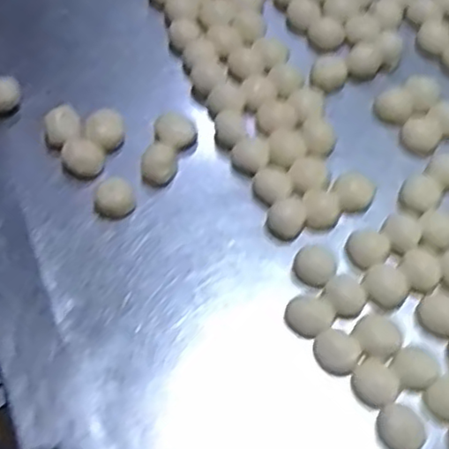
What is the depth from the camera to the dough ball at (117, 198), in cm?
71.7
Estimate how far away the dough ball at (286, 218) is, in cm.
71.5
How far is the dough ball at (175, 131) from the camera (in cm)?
75.9
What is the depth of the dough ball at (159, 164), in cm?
74.0
